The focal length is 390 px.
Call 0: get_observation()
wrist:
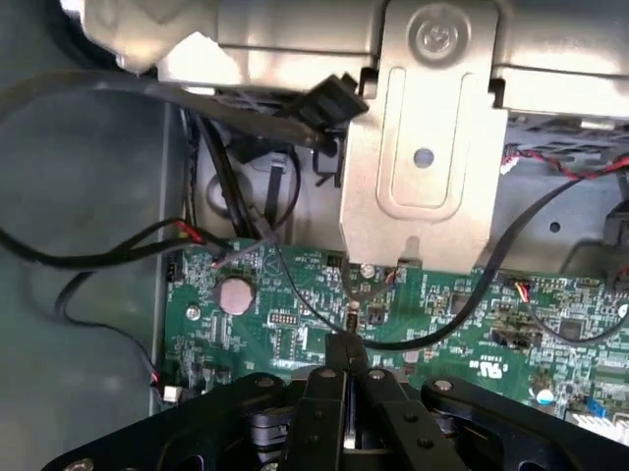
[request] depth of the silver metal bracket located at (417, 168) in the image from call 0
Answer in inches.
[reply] ~4.8 in.
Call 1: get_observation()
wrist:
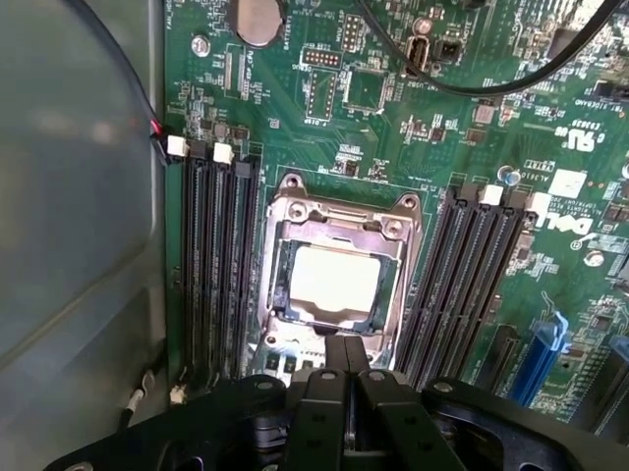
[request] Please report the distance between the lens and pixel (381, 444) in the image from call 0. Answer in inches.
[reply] ~3.3 in.
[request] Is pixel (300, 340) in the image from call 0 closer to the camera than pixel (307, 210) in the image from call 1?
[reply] No.
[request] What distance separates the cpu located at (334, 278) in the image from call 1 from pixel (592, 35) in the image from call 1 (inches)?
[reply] ~5.6 in.
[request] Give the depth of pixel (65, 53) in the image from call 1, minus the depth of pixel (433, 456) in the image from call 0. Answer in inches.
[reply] 1.8 in.
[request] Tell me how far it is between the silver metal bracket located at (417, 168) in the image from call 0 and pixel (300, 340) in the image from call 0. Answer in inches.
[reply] ~5.1 in.
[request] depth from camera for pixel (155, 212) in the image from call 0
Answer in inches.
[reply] ~7.9 in.
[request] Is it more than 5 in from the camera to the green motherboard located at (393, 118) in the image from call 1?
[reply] Yes.
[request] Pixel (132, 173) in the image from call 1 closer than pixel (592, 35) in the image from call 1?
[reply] No.
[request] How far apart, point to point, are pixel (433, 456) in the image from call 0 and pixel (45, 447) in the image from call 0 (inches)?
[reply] ~5.6 in.
